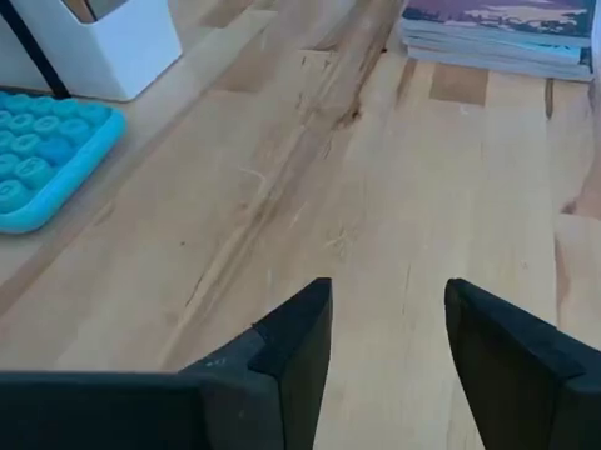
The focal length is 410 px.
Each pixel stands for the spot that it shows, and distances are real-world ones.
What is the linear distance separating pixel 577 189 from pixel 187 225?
0.775 feet

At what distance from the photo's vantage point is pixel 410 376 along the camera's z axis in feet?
0.560

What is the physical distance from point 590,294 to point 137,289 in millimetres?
229

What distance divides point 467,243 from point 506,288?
32 millimetres

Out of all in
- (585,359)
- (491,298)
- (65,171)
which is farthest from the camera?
(65,171)

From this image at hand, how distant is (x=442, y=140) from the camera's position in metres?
0.273

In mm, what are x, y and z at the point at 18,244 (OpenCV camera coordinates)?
(-162, 11, 249)

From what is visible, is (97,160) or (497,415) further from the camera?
(97,160)

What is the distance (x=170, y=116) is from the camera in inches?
12.74

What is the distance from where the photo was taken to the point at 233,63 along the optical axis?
37.2cm

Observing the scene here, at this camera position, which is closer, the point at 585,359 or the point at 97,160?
the point at 585,359

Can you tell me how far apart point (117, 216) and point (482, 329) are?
23.5 cm

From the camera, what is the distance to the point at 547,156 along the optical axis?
0.252 meters

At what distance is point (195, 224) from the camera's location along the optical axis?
0.803 feet

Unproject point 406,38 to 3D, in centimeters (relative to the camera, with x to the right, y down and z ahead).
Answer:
(9.0, -15.9, 33.7)

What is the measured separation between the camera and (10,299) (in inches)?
8.79

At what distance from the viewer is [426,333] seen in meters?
0.183

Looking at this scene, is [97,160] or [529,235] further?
[97,160]

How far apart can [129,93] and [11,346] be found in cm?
21.0

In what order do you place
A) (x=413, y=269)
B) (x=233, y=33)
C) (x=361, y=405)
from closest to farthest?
(x=361, y=405) → (x=413, y=269) → (x=233, y=33)

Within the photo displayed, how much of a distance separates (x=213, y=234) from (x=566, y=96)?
28.1cm

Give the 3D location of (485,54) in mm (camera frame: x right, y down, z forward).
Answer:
(152, -141, 320)

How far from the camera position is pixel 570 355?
58 mm
